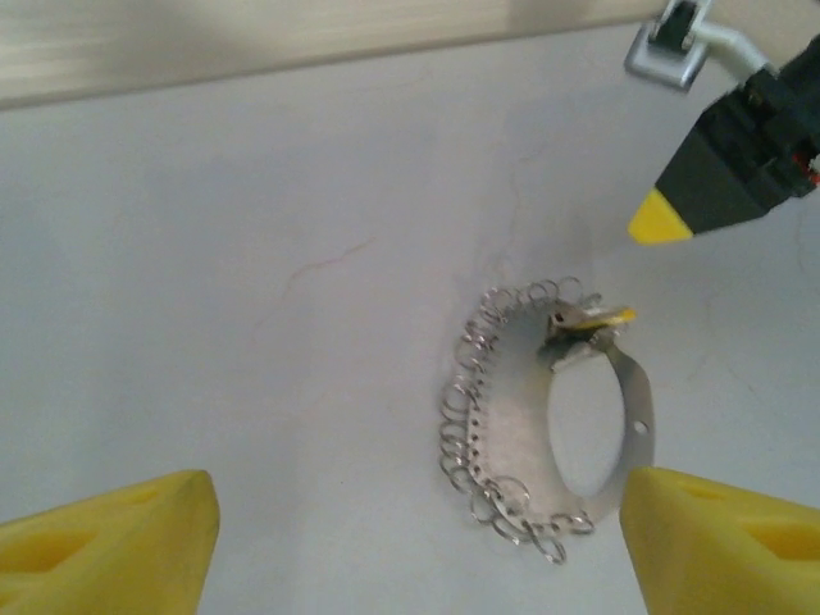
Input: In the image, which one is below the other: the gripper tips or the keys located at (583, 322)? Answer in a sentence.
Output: In the image, the gripper tips are below the keys located at (583, 322).
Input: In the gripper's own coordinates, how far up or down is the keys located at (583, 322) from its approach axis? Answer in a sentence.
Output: The gripper's vertical error to the keys located at (583, 322), expressed in its own frame, is 8.9 centimetres down.
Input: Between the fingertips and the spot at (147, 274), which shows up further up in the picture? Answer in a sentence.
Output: In the picture, the spot at (147, 274) appears further up.
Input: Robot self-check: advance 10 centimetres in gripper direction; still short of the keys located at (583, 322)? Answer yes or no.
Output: yes
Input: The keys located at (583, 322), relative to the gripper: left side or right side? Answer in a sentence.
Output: Relative to my fingers, the keys located at (583, 322) is on my right.
